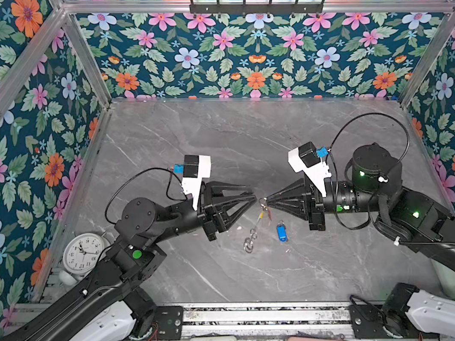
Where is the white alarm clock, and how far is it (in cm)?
(82, 251), 82.6 cm
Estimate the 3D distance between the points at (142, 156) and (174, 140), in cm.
12.2
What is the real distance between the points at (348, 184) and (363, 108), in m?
0.746
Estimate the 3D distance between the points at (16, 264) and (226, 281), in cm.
53.0
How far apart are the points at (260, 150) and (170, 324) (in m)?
0.576
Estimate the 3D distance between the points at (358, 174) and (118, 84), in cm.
100.5
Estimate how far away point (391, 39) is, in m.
1.065
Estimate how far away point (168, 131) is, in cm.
113.8
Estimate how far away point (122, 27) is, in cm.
102.3
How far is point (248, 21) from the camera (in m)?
1.012
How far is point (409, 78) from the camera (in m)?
1.192
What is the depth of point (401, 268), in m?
0.839
